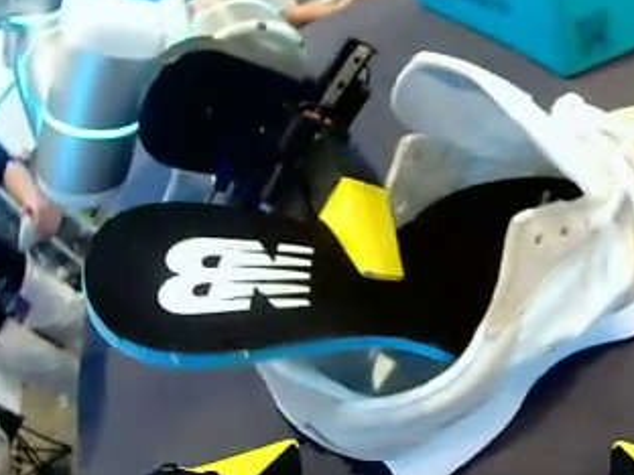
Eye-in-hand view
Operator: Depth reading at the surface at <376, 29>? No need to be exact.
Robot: 619 mm
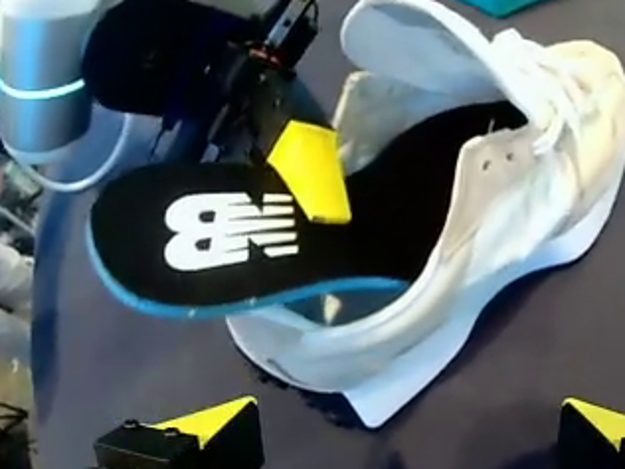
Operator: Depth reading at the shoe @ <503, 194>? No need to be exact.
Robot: 153 mm
